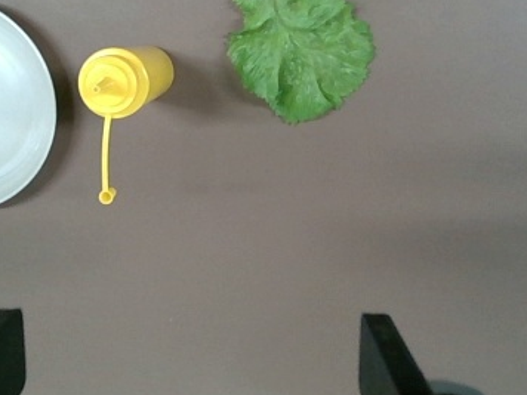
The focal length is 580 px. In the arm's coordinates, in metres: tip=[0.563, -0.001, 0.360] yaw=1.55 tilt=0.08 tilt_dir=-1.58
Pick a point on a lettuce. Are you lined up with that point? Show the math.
Lettuce: at (299, 42)
Spot straight below the gripper: (252, 136)
Offset right in the picture ≈ 0.042 m
Offset up in the picture ≈ 0.086 m
Picture right, in the arm's axes = (cos(yaw), sin(yaw)) = (cos(1.55), sin(1.55)) = (0.021, 1.000)
Picture up, in the arm's axes = (-sin(yaw), cos(yaw)) = (-1.000, 0.021)
Move = offset right * picture right + offset up * picture up = 0.042 * (0.021, 1.000) + 0.086 * (-1.000, 0.021) = (-0.085, 0.044) m
New position = tip + move = (0.563, -0.001) + (-0.085, 0.044) = (0.478, 0.043) m
Length of the move = sqrt((-0.085)^2 + 0.044^2) = 0.096 m
Lined up (within 0.02 m)? 0.096 >= 0.02, so no
